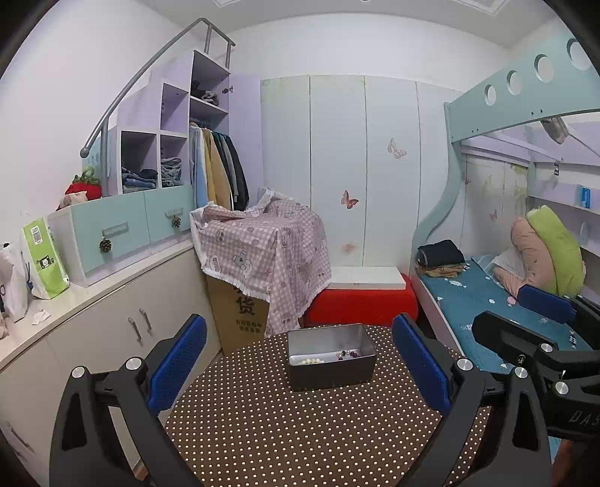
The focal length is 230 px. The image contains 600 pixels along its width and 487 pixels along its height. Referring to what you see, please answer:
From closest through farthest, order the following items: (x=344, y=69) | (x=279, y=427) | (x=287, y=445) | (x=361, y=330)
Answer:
(x=287, y=445) → (x=279, y=427) → (x=361, y=330) → (x=344, y=69)

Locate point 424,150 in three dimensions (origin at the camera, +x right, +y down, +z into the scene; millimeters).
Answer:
(886, -721, 1384)

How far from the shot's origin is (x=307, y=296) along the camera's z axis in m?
1.289

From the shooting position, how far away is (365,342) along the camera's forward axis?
0.392m

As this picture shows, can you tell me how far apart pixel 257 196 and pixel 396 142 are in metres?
1.089

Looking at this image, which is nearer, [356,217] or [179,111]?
[179,111]

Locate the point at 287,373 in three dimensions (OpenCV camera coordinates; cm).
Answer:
(-2.5, 22.4, 38.2)

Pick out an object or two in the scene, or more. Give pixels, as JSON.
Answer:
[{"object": "tin", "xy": [332, 356]}]

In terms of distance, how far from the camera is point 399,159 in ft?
4.757

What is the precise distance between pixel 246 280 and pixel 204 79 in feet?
5.162

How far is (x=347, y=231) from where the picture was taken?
5.503 feet

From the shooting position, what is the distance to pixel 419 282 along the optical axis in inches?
55.93

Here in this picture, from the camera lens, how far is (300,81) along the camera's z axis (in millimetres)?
1394

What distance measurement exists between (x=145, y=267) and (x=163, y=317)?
9.03 inches

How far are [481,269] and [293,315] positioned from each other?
1.446 m

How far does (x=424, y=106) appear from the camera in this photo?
4.191ft

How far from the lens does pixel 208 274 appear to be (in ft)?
3.426

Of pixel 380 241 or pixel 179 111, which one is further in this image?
pixel 380 241
